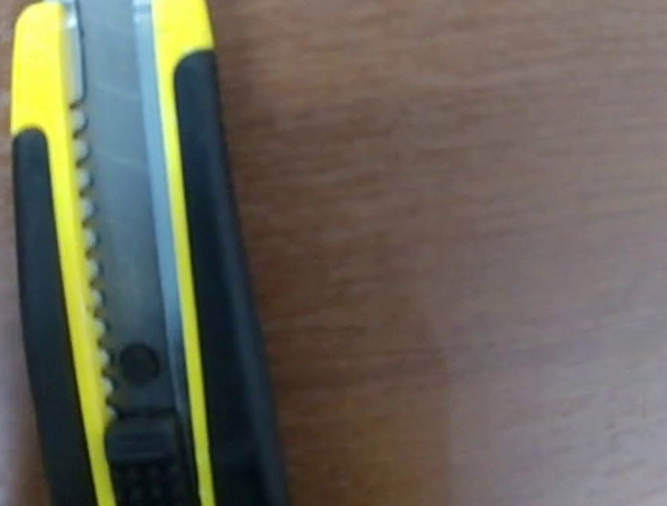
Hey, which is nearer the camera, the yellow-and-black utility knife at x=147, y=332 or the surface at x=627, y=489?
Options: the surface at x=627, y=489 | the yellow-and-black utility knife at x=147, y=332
the yellow-and-black utility knife at x=147, y=332
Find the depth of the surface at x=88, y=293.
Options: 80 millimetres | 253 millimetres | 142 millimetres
80 millimetres
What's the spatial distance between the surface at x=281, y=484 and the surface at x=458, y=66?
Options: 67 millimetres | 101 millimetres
67 millimetres
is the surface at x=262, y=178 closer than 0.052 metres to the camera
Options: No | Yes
No
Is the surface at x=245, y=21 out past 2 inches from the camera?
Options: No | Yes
Yes
